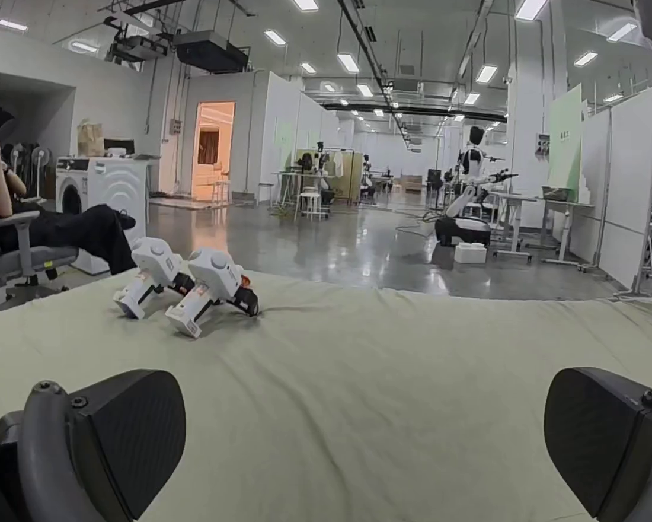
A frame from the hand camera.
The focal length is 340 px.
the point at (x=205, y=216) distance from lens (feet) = 17.8
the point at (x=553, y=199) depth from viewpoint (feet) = 10.3
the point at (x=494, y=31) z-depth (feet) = 16.7
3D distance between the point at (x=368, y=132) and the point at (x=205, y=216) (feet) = 13.4
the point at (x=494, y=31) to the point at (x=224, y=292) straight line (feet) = 24.0
